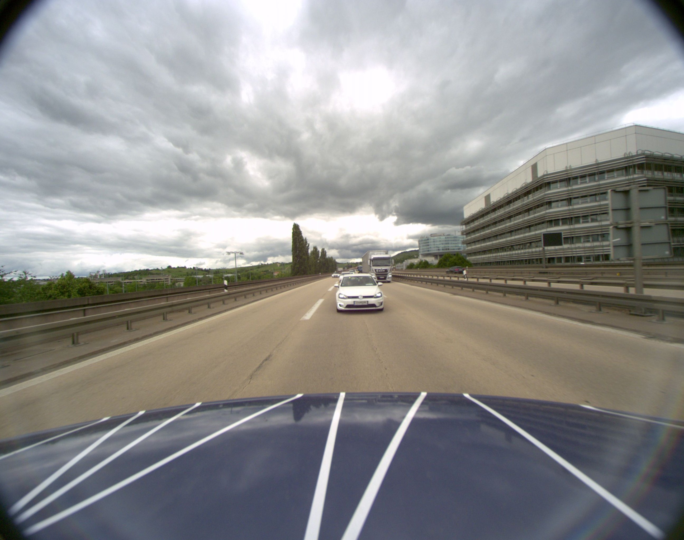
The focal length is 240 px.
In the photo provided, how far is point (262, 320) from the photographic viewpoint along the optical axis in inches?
342

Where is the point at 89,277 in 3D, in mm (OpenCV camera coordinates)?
(-35466, 681, 33509)

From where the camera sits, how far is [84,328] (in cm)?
527

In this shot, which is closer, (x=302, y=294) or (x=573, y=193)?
(x=302, y=294)

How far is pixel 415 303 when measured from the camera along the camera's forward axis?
37.0 ft

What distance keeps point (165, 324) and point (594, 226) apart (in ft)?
238

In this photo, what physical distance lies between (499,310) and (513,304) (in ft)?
4.30

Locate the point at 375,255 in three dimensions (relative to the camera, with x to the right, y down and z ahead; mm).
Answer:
(3988, -2090, 29636)

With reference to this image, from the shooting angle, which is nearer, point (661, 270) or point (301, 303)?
point (301, 303)

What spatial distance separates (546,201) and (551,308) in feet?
203

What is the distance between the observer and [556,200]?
54320 millimetres

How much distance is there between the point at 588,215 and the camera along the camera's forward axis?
168 feet

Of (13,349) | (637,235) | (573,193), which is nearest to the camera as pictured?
(13,349)

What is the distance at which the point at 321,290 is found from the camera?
68.5 feet

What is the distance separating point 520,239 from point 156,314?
3187 inches

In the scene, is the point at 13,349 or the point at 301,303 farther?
the point at 301,303

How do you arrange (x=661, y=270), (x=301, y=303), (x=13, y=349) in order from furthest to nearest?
1. (x=661, y=270)
2. (x=301, y=303)
3. (x=13, y=349)

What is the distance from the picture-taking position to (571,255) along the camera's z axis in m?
53.0

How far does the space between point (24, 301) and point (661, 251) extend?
4540 cm

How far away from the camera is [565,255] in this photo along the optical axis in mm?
52220

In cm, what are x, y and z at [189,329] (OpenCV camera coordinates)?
(-488, 180, 765)

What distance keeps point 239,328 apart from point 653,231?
11794mm

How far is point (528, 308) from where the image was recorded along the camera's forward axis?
8.67 m
